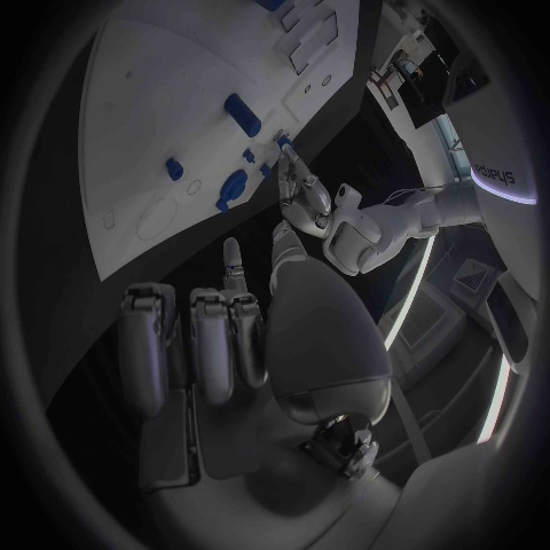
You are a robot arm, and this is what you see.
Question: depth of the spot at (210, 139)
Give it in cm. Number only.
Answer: 12.6

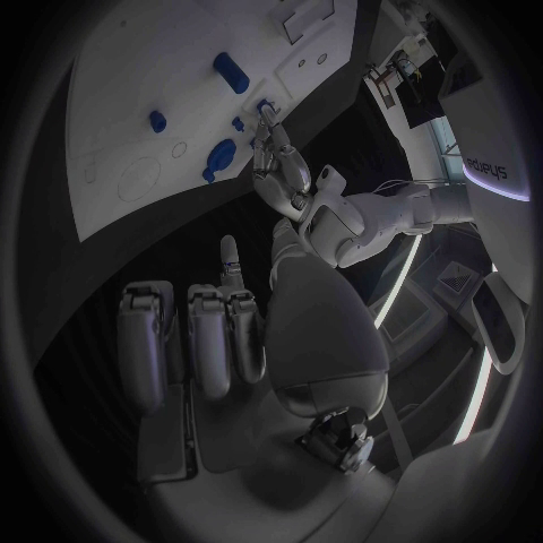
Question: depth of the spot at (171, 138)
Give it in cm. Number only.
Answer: 13.3

